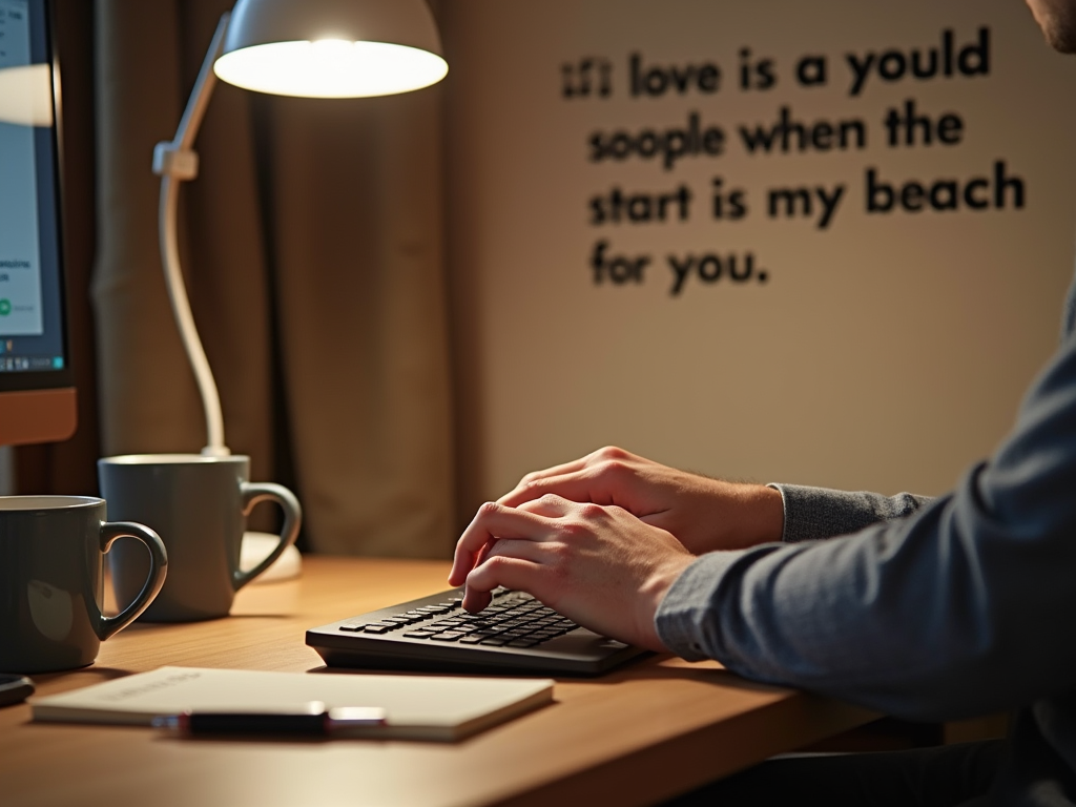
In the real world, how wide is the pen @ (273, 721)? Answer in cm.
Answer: 1
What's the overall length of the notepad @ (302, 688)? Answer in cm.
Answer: 25
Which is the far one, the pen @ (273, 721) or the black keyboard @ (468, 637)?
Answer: black keyboard
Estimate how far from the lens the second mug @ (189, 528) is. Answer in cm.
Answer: 122
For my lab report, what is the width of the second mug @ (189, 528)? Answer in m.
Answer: 0.12
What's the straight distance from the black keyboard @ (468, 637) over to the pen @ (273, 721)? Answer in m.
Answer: 0.16
